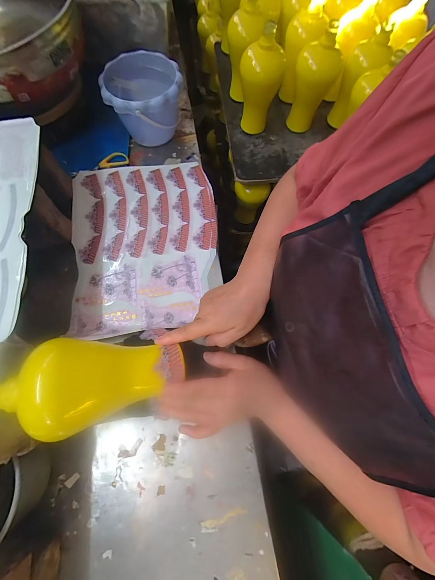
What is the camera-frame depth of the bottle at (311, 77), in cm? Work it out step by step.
Edges: (337, 28), (286, 121)
Real span across the line of sight ≈ 26.0 cm
Span in the image = sqrt((337 - 286)^2 + (121 - 28)^2) = 106 px
Focal length ≈ 240 px
Depth = focal length * real span / span in the image = 240 * 26.0 / 106 = 58.9 cm
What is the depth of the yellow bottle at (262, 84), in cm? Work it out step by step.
Edges: (265, 24), (265, 128)
Real span across the line of sight ≈ 25.4 cm
Span in the image = 128 - 24 = 104 px
Depth = focal length * real span / span in the image = 240 * 25.4 / 104 = 58.6 cm
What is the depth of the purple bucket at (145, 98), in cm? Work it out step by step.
Edges: (142, 50), (141, 145)
Real span across the line of sight ≈ 20.4 cm
Span in the image = sqrt((142 - 141)^2 + (145 - 50)^2) = 95 px
Depth = focal length * real span / span in the image = 240 * 20.4 / 95 = 51.5 cm
